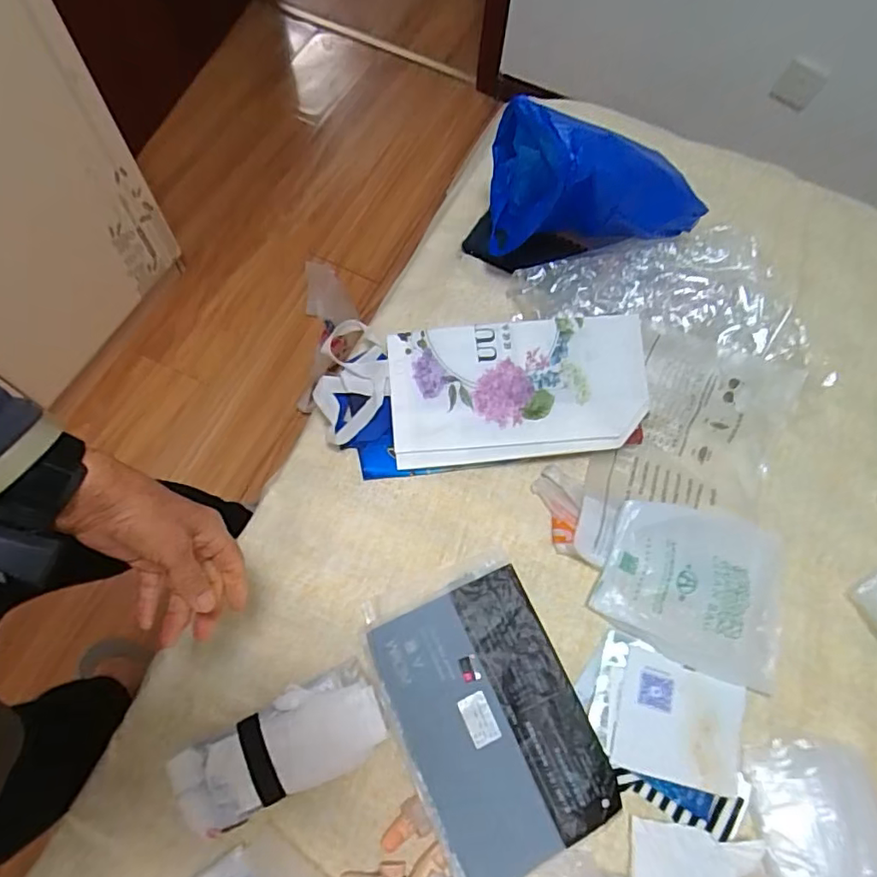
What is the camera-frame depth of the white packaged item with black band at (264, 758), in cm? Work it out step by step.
Edges: (175, 797), (379, 701)
True size across the line of sight ≈ 22.5 cm
Size in the image = √((379 − 175)² + (797 − 701)²) = 225 px
Focal length ≈ 580 px
Depth = focal length × true size ÷ size in the image = 580 × 22.5 ÷ 225 = 58.0 cm
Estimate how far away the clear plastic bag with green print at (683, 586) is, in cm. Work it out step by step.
Edges: (592, 587), (777, 654)
True size across the line of sight ≈ 22.5 cm
Size in the image = √((777 − 592)² + (654 − 587)²) = 197 px
Depth = focal length × true size ÷ size in the image = 580 × 22.5 ÷ 197 = 66.2 cm
